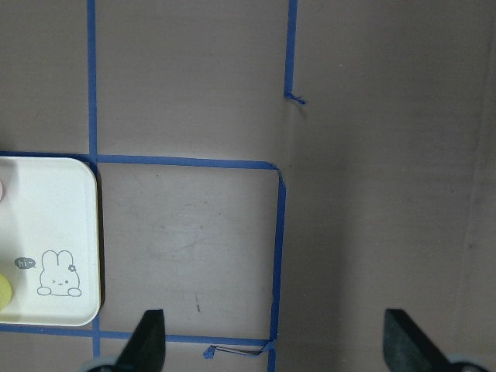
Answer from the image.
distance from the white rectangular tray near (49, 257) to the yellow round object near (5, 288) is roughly 0.066 m
